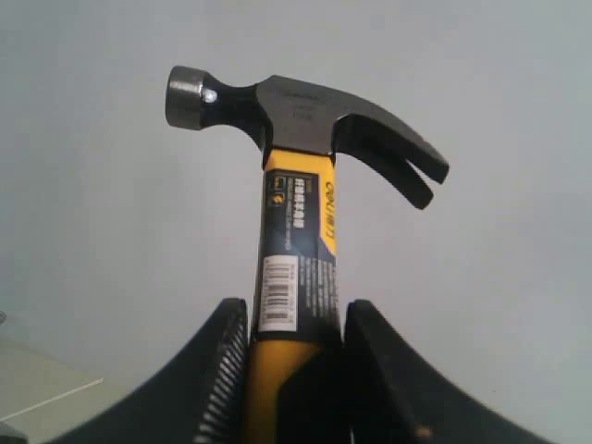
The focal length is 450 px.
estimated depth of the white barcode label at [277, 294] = 0.11 m.
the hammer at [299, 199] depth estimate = 0.13 m.
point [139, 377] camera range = 0.67 m.
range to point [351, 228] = 0.49 m.
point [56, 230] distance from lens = 0.71 m.
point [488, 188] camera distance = 0.43 m.
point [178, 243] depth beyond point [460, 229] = 0.16 m.
